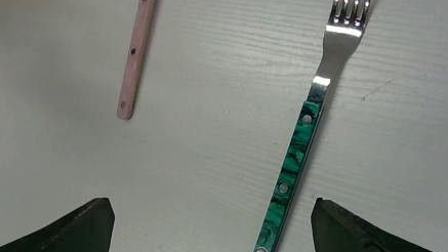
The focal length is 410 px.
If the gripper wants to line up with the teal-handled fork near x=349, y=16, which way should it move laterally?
Right.
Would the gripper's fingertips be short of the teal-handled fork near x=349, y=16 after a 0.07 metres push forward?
Yes.
